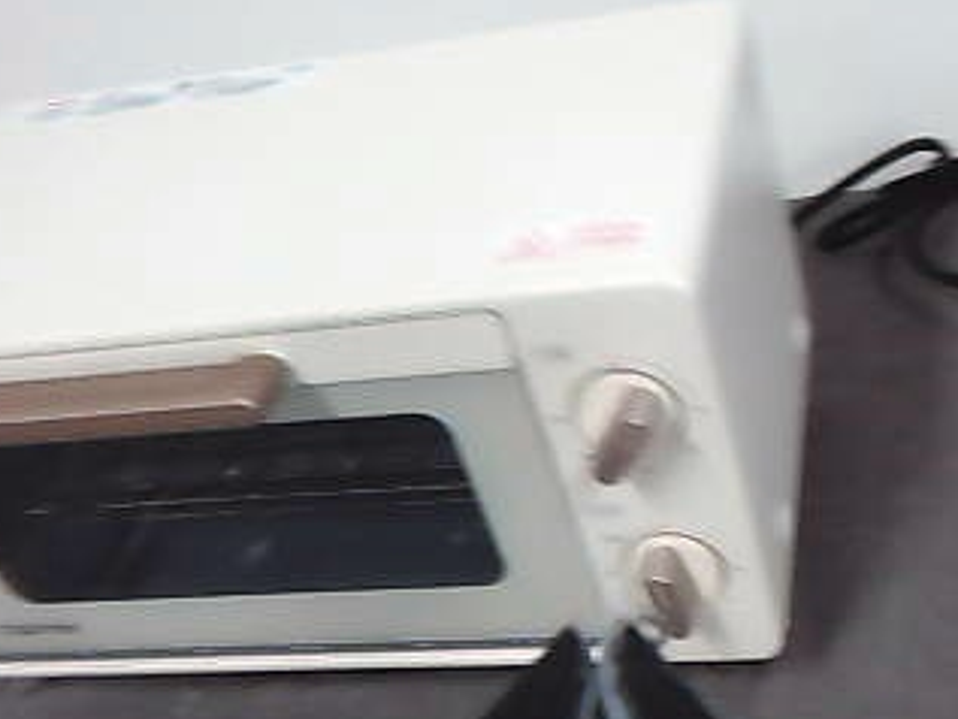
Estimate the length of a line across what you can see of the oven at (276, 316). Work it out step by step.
Physical size ≈ 26.3 cm
Edges: (272, 70), (284, 668)
Size in pixels = √((284 - 272)² + (668 - 70)²) = 598 px
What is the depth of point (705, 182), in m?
0.457
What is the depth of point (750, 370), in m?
0.494
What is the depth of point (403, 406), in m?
0.466
